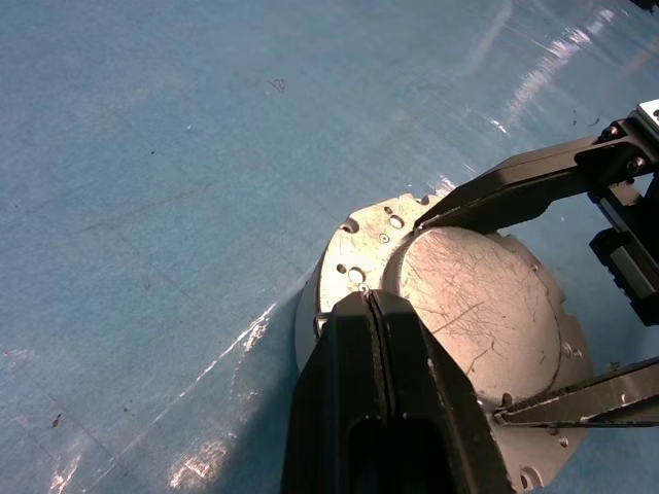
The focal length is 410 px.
Between pixel (117, 318) and pixel (128, 205), the greater distance from the camera belongs to pixel (128, 205).
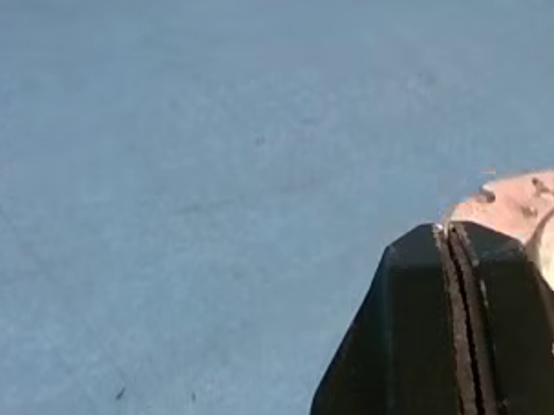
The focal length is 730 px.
Between pixel (185, 393) and pixel (149, 70), the greater distance from the camera belongs to pixel (149, 70).
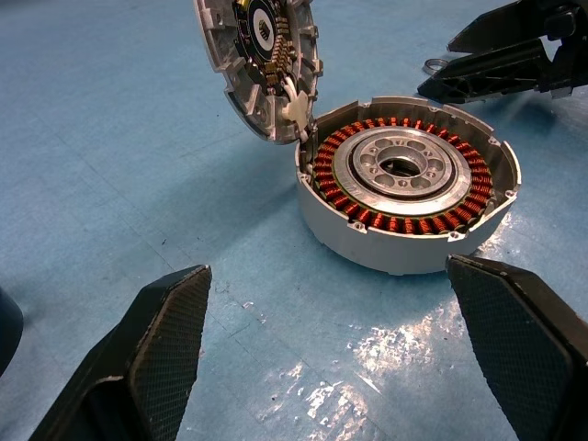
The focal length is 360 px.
Between the housing @ (404, 230) and pixel (449, 73), the greater distance from the camera belongs to pixel (449, 73).
